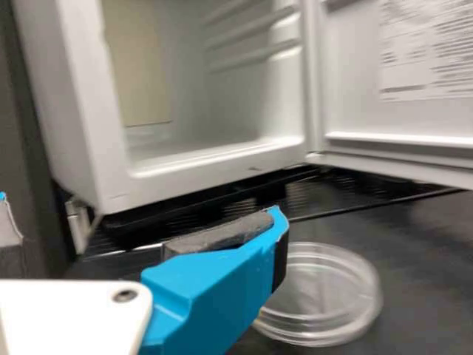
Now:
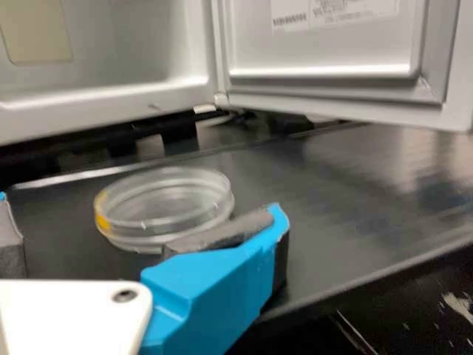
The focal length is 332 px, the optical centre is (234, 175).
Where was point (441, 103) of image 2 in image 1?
out of view
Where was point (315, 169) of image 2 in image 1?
[443, 246]
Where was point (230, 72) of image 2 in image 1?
[326, 134]
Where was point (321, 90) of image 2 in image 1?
[442, 159]
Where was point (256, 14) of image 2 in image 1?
[360, 82]
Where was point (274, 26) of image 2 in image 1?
[383, 95]
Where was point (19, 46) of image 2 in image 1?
[129, 111]
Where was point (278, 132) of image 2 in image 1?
[383, 195]
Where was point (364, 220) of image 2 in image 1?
out of view
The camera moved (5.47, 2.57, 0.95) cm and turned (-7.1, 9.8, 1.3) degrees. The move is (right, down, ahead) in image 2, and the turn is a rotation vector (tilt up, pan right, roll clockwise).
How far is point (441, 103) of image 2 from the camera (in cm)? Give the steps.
Same point in image 1: out of view, so can't triangulate
Estimated depth: about 25.7 cm
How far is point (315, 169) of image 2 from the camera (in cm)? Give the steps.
Same point in image 1: (443, 246)
Lens distortion: small
Corrected for the turn = (443, 246) rotated by (7.1, -9.8, -1.3) degrees = (369, 196)
Parallax in x = 369 - 315 = 54 px
Pixels from centre = 369 - 234 = 135 px
Depth = (focal length * move right - pixels from centre * move ahead) / parallax = (332 * 5.47 - 135 * 0.95) / 54 = (1816.04 - 128.25) / 54 = 1687.79 / 54 = 31.3 cm
